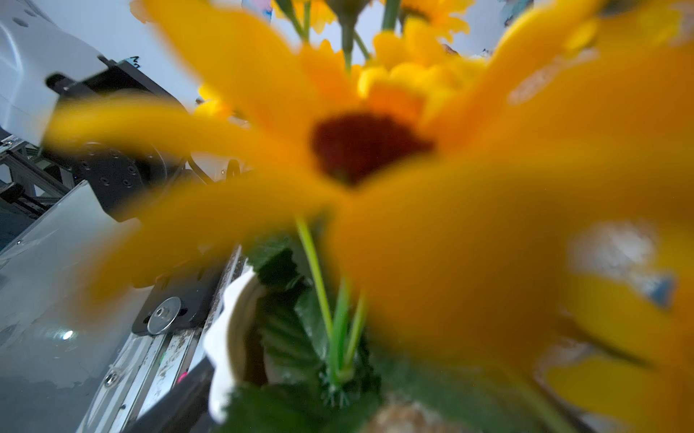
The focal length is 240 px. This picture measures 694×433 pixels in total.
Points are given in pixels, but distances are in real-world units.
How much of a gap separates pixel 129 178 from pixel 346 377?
0.655 feet

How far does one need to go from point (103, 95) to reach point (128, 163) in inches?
1.87

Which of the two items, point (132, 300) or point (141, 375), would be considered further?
point (132, 300)

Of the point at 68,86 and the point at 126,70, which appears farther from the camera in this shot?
the point at 126,70

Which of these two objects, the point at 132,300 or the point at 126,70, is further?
the point at 132,300

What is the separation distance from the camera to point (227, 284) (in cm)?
21.5

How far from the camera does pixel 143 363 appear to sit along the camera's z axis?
19.0 centimetres

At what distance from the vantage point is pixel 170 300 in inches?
8.44

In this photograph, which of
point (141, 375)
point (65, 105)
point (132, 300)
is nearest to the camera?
point (65, 105)

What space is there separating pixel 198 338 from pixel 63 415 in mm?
108

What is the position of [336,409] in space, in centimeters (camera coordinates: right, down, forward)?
(-0.3, 4.7, 6.3)

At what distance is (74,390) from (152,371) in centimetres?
7.1

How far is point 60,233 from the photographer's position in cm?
40.8

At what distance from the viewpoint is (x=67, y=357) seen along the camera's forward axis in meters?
0.213

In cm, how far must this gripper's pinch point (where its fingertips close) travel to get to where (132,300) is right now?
25.0

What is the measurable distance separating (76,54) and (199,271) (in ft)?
0.560

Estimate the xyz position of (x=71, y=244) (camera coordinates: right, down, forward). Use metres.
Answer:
(-0.424, 0.042, 0.370)

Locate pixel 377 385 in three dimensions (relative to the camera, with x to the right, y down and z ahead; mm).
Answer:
(8, 44, 66)

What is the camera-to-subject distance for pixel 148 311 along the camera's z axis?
0.707ft

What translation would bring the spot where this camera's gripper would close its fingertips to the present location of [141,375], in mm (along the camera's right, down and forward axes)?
(-158, 63, 89)

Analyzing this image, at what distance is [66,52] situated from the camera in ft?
0.531

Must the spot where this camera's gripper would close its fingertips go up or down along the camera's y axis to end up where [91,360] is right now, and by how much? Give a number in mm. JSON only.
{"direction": "down", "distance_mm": 63}

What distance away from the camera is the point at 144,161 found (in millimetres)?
178

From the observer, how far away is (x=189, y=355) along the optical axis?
184mm

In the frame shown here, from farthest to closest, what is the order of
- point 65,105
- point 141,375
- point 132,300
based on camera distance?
point 132,300 > point 141,375 > point 65,105

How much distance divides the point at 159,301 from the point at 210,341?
0.673 ft
